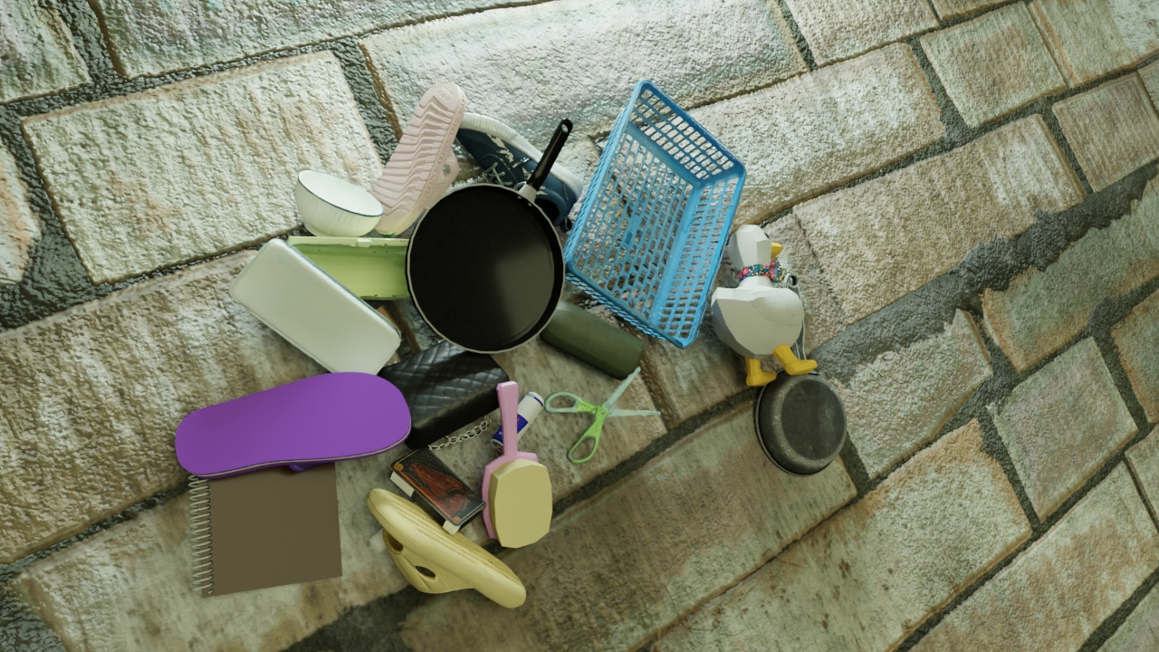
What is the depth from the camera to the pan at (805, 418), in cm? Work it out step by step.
Edge pixels: (801, 374), (801, 476)
Actual size across the view ≈ 17.5 cm
Size in the image = 476 - 374 = 102 px
Focal length ≈ 830 px
Distance = focal length · actual size / size in the image = 830 · 17.5 / 102 = 142.4 cm
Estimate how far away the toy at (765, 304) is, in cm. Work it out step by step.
Edge pixels: (742, 225), (792, 375)
Actual size across the view ≈ 25.8 cm
Size in the image = √((792 - 742)² + (375 - 225)²) = 158 px
Distance = focal length · actual size / size in the image = 830 · 25.8 / 158 = 135.5 cm
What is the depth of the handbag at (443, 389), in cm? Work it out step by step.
Edge pixels: (410, 415), (506, 372)
Actual size across the view ≈ 14.3 cm
Size in the image = √((506 - 410)² + (415 - 372)²) = 105 px
Distance = focal length · actual size / size in the image = 830 · 14.3 / 105 = 113.0 cm
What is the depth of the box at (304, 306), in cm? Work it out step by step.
Edge pixels: (249, 262), (384, 365)
Actual size across the view ≈ 21.1 cm
Size in the image = √((384 - 249)² + (365 - 262)²) = 170 px
Distance = focal length · actual size / size in the image = 830 · 21.1 / 170 = 103.0 cm
